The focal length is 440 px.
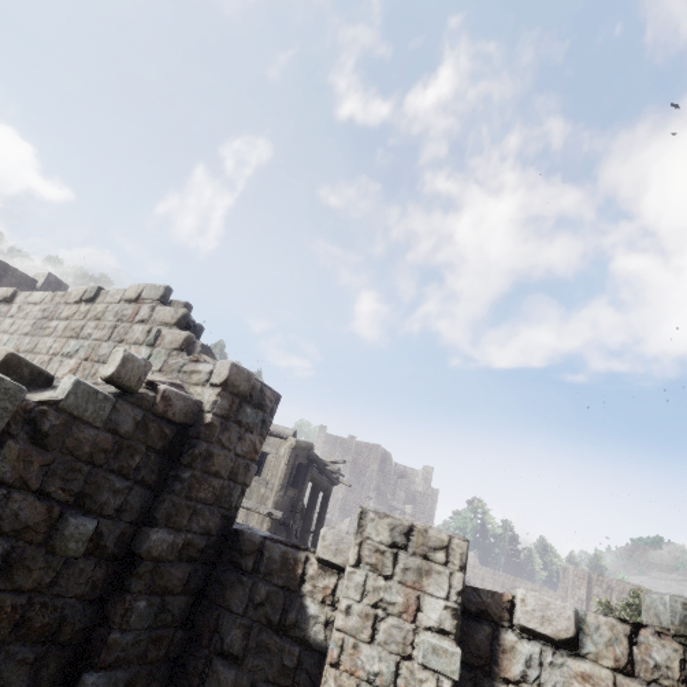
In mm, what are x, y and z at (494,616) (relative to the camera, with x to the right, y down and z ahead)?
(1675, 3073, 5136)

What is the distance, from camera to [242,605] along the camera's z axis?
5.58 m

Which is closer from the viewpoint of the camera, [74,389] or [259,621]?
[74,389]

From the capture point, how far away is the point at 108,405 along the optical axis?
15.3 ft

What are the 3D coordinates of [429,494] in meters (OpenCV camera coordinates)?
(13.01, 23.60, 69.87)

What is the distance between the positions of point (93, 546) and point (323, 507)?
18075mm

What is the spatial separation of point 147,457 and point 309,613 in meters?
2.75

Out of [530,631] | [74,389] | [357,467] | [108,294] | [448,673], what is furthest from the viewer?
[357,467]

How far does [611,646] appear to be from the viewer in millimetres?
4880

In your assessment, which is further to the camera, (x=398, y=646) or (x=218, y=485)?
(x=218, y=485)

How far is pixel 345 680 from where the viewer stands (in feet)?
15.6

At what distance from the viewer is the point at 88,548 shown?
180 inches

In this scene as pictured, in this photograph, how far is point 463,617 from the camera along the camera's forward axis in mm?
5170

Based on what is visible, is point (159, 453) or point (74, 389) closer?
point (74, 389)

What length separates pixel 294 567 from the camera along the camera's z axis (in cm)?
569

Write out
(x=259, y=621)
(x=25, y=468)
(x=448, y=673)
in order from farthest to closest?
(x=259, y=621) > (x=448, y=673) > (x=25, y=468)

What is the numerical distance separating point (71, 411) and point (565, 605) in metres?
5.67

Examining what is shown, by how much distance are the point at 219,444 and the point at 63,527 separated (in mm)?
1976

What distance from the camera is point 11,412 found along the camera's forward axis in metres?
3.84

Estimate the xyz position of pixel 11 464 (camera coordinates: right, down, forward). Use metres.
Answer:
(-3.10, 1.14, 3.89)

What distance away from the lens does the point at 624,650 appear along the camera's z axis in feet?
15.9

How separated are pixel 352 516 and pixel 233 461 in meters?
65.9

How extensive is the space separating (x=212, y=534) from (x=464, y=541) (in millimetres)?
3197
